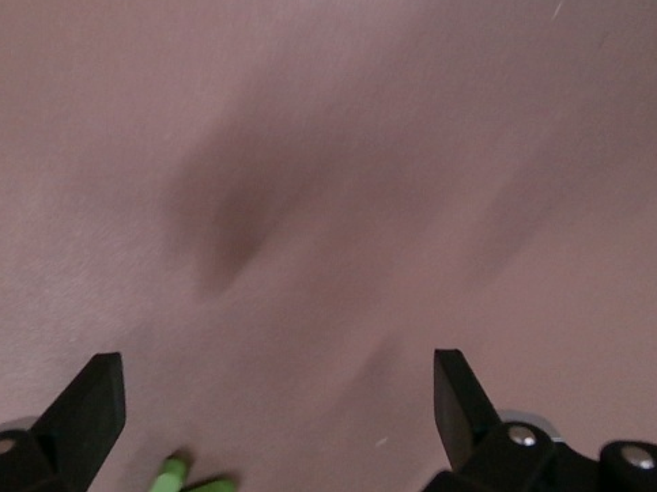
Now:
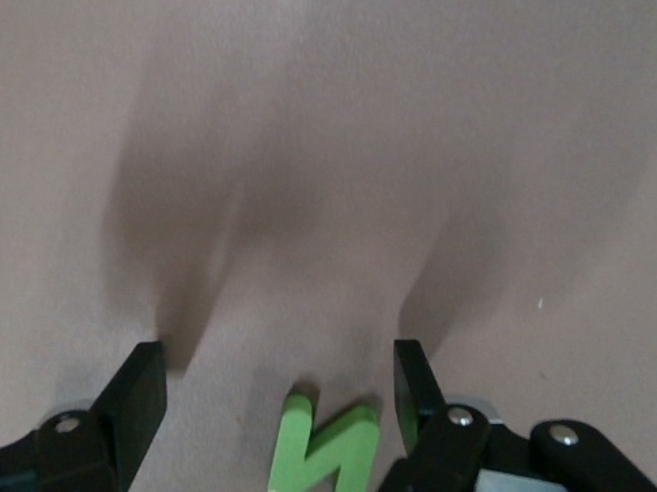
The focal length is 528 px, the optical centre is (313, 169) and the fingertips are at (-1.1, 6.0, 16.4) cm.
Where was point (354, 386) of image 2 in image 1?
[222, 463]
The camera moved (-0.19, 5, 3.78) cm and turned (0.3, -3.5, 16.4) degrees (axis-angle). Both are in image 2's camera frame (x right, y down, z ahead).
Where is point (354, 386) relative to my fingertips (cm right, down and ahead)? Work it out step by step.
Same point in image 1: (222, 463)
Lens distortion: small
With the camera's turn undone = (222, 463) rotated by (-0.3, 3.5, -16.4) degrees = (341, 475)
Disparity in y = 475 - 386 = 89 px
Pixels from centre = 475 - 169 = 306 px
Depth = (focal length * move down - pixels from centre * move ahead) / disparity = (528 * 5 - 306 * 3.78) / 89 = (2640 - 1156.68) / 89 = 1483.32 / 89 = 16.7 cm
Right of the camera = (x - centre x) * depth / focal length = (354 - 313) * 16.7 / 528 = 1.3 cm
Down from the camera = (y - centre y) * depth / focal length = (386 - 169) * 16.7 / 528 = 6.9 cm
Offset = (right, down, depth) - fingertips = (1.3, 6.9, 16.7) - (-1.1, 6.0, 16.4) = (2.4, 0.9, 0.3) cm
Between the fingers? maybe
